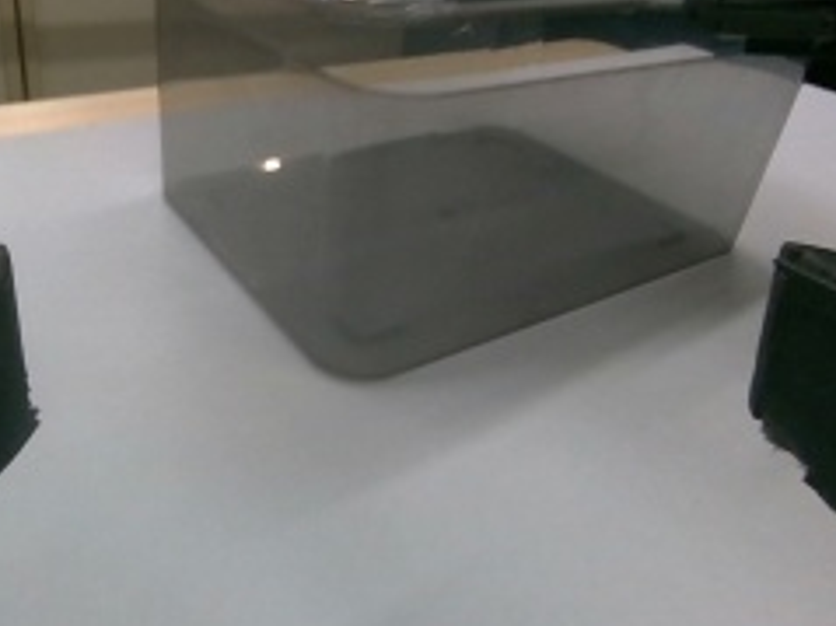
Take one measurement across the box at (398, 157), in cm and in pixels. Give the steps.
Physical span ≈ 24.9 cm
Edges: (167, 164), (772, 146)
Span in the image = √((772 − 167)² + (164 − 146)²) = 605 px
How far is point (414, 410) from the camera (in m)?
0.24
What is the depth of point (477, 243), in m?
0.24
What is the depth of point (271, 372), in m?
0.25
